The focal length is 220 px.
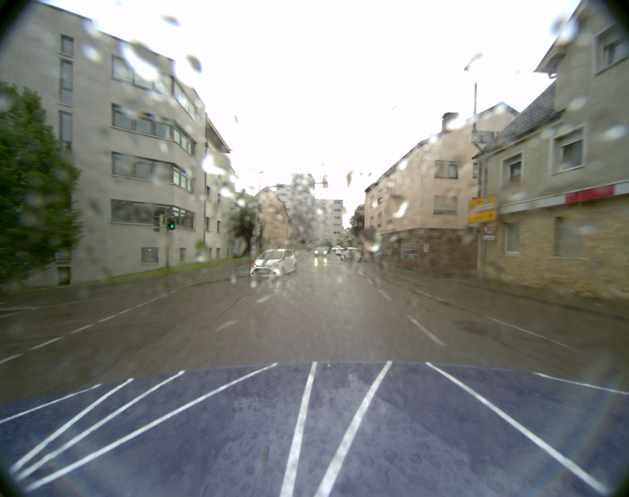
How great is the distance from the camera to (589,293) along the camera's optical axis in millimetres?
7148

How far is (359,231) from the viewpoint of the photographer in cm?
5337

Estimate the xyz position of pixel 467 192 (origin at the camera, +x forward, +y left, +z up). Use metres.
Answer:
(16.88, -11.61, 4.47)

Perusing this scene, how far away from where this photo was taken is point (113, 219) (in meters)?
13.7

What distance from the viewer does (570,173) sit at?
7.59 m

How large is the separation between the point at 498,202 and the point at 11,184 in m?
20.1

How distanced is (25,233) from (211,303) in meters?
10.2

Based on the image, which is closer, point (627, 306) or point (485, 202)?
point (627, 306)

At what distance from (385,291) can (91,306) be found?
1036 cm

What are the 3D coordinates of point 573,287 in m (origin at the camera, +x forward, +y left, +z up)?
(7.57, -8.82, -1.26)

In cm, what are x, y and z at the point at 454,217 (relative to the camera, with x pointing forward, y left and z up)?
(1681, -1053, 256)

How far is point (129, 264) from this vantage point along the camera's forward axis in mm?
13953

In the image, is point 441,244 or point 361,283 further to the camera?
point 441,244

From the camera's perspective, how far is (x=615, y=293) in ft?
21.5

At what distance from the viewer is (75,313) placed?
21.4 feet

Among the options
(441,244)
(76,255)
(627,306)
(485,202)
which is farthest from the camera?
(441,244)

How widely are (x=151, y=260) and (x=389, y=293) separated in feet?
49.9

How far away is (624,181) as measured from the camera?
20.8ft

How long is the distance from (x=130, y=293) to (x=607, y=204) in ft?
56.2

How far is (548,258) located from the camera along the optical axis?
8332 millimetres

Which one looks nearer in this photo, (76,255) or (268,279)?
(268,279)

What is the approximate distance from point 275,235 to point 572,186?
123ft

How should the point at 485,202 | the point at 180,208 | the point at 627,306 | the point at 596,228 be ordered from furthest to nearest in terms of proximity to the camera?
the point at 180,208
the point at 485,202
the point at 596,228
the point at 627,306
